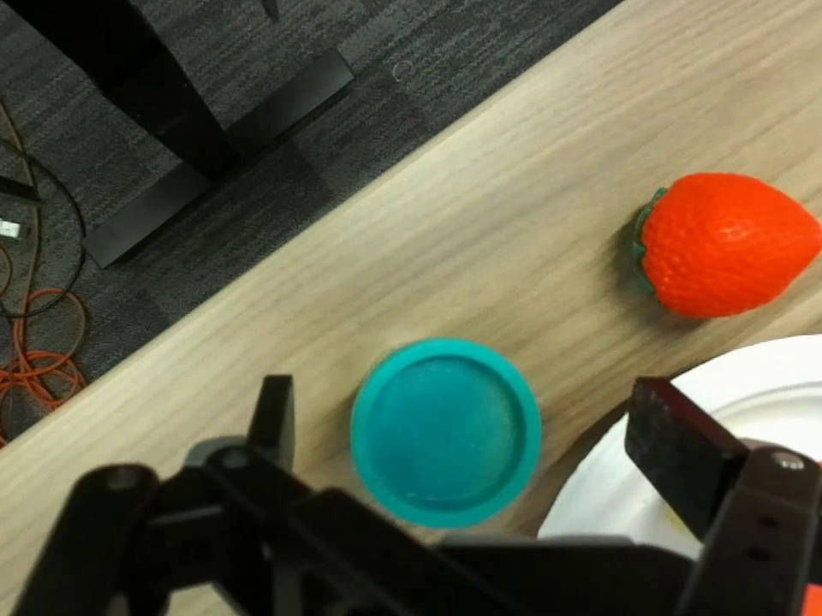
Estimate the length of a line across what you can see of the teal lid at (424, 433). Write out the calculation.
True size: about 5.1 cm
Edge pixels: (351, 433), (540, 433)
Size in the image = 540 - 351 = 189 px
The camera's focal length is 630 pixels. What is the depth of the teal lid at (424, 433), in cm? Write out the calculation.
Depth = focal length * true size / size in the image = 630 * 5.1 / 189 = 17.0 cm
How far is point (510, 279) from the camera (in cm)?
22.2
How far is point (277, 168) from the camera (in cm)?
129.9
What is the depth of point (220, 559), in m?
0.115
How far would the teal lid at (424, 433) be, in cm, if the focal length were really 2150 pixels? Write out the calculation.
Depth = focal length * true size / size in the image = 2150 * 5.1 / 189 = 58.0 cm
